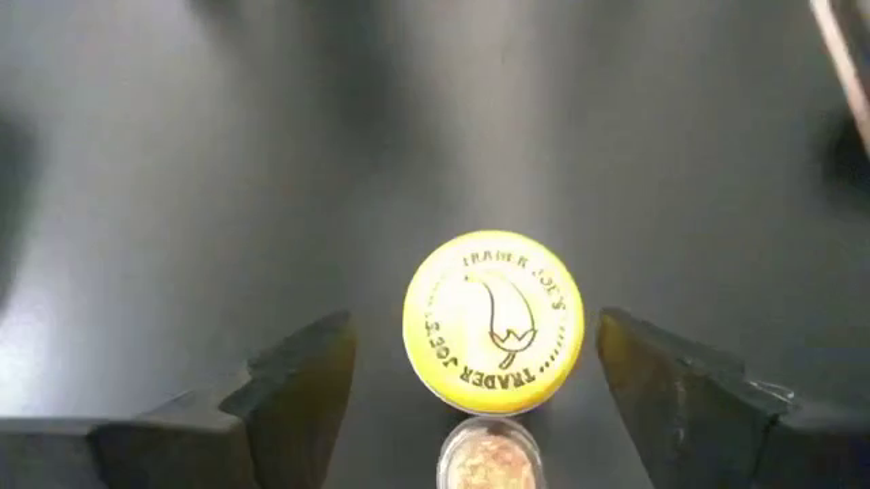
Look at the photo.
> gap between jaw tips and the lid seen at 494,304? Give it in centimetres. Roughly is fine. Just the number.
1
